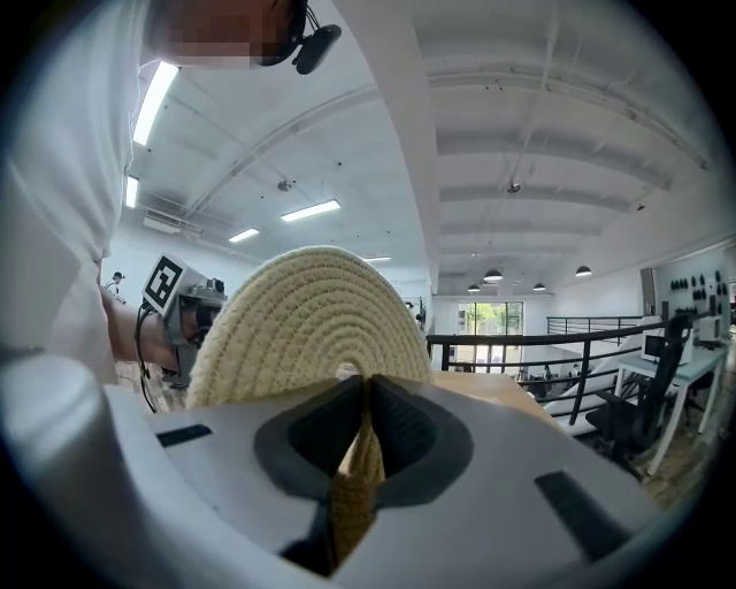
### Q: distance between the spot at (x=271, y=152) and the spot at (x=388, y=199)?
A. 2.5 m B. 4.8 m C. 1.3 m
A. 2.5 m

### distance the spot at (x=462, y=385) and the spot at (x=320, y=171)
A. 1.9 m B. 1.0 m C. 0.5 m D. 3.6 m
D. 3.6 m

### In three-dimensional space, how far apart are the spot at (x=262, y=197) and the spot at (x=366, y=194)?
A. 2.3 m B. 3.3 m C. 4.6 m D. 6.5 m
A. 2.3 m

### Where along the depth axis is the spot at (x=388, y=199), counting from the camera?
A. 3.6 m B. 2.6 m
A. 3.6 m

